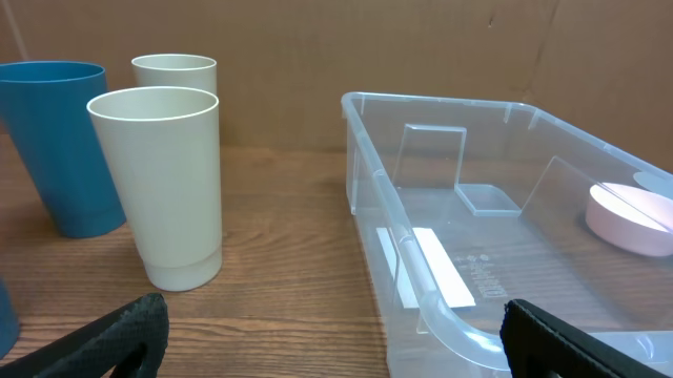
What is the depth value of the spot at pixel column 529, row 167, in inches? Number only.
18.9
Report the point-to-point distance between the spot at pixel column 161, row 74 and the spot at pixel column 288, row 77. Give it in inches. Number only.
9.1
Which is more close to camera, the spot at pixel column 288, row 77 or the spot at pixel column 617, row 213?
spot at pixel column 617, row 213
camera to the spot at pixel column 161, row 74 distance pls
Give it in inches. Number only.
14.0
Find the distance between the spot at pixel column 41, row 71 and the camera. Give it in inches. Number only.
12.9
Tell me if the spot at pixel column 141, row 336 is farther away than the spot at pixel column 379, row 21.
nope
Measure the spot at pixel column 141, row 336 to the spot at pixel column 617, row 213, straight line. Give it in inches. Number only.
17.1
The spot at pixel column 529, row 167 and the spot at pixel column 379, row 21: distance, in inches? Number only.
12.1
